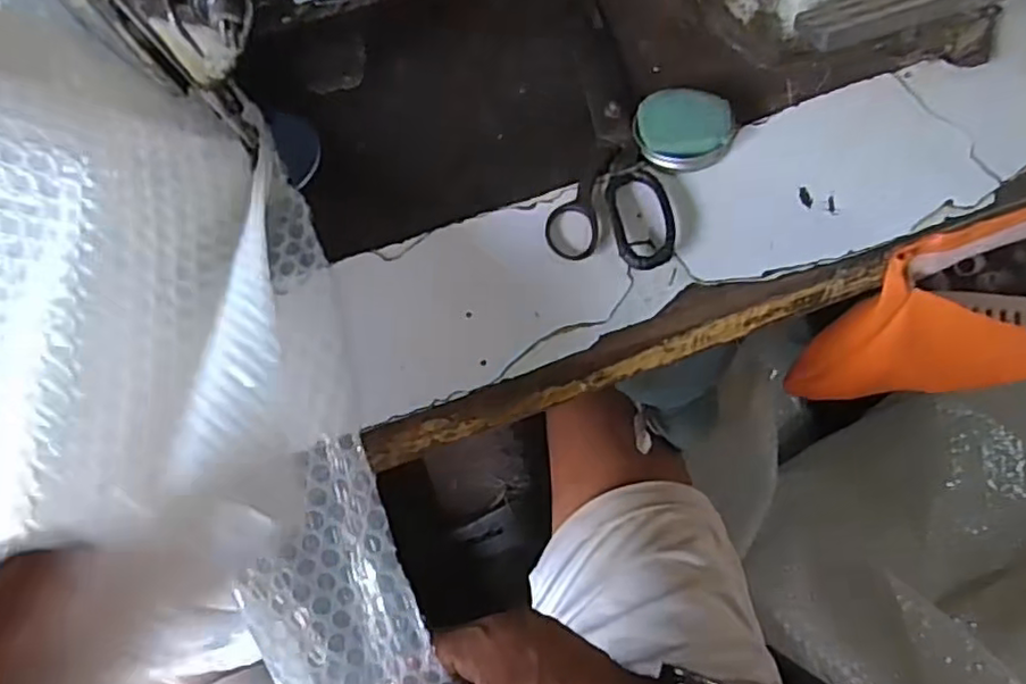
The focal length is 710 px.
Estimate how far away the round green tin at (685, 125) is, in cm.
39.7
